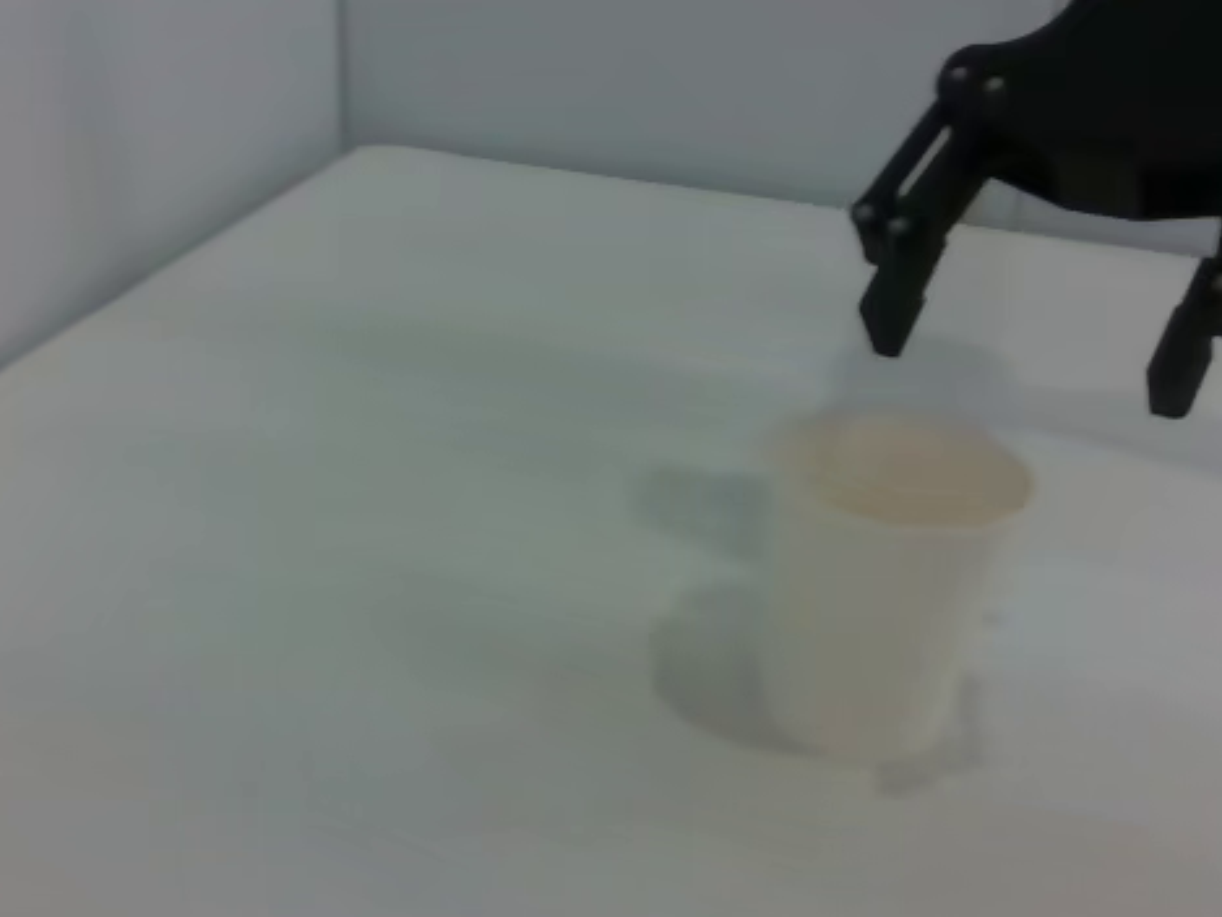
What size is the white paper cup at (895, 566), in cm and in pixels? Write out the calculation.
Actual size: about 9.7 cm
Opposite edges: (888, 760), (902, 414)
Size in the image = sqrt((902 - 888)^2 + (760 - 414)^2) = 346 px
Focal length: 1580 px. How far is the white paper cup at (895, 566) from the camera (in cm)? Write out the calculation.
Depth = focal length * actual size / size in the image = 1580 * 9.7 / 346 = 44.3 cm
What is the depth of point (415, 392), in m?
0.644
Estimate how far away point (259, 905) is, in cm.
38.3
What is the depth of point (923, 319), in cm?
74.3
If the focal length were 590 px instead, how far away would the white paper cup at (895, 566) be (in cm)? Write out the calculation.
Depth = focal length * actual size / size in the image = 590 * 9.7 / 346 = 16.5 cm
